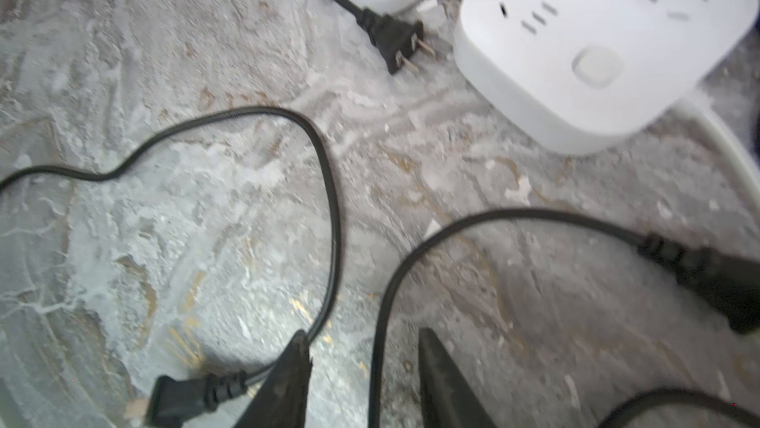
1. Within the frame, could more equal-width items be lined up side by side to the right of the white square power strip located at (599, 22) than to its left?
No
2. Rejecting the object shown lower in the frame, which of the black plug located at (700, 271) or the white square power strip located at (599, 22) would be chosen?
The white square power strip
3. If objects were handed over in order from the top of the image to the bottom, which of the black plug located at (700, 271) or the white square power strip located at (599, 22) would be handed over first?
The white square power strip
